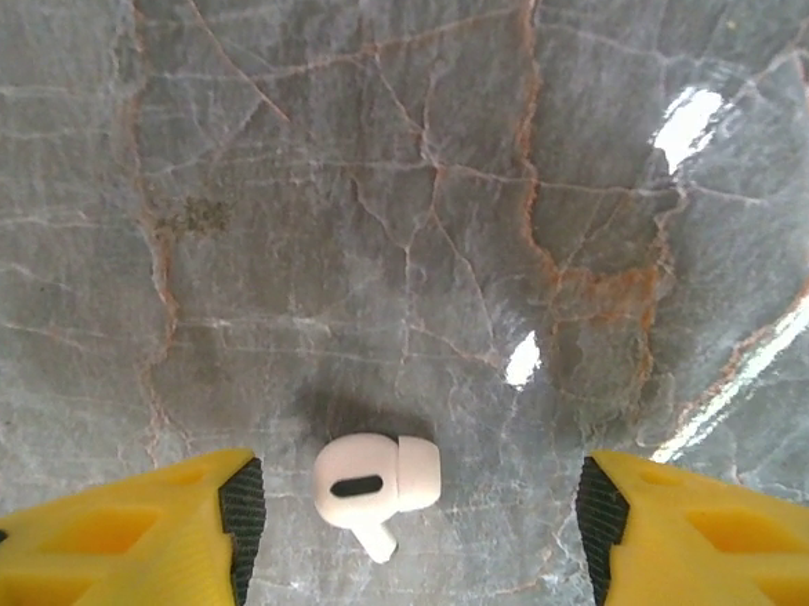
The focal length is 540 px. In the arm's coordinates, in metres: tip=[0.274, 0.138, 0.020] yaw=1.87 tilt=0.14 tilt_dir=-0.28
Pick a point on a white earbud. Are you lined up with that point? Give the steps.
White earbud: at (376, 479)
Spot straight below the gripper: (420, 473)
Gap right in the picture ~ -0.007 m
Gap up in the picture ~ 0.003 m
Picture right, in the arm's axes = (cos(yaw), sin(yaw)) = (cos(1.87), sin(1.87)) = (-0.295, 0.956)
Picture up, in the arm's axes = (-sin(yaw), cos(yaw)) = (-0.956, -0.295)
Move = gap right * picture right + gap up * picture up = -0.007 * (-0.295, 0.956) + 0.003 * (-0.956, -0.295) = (-0.001, -0.008) m
New position = tip + move = (0.274, 0.138) + (-0.001, -0.008) = (0.273, 0.130) m
Distance to move = sqrt((-0.001)**2 + (-0.008)**2) = 0.008 m
Lined up (within 0.02 m)? 0.008 < 0.02, so yes
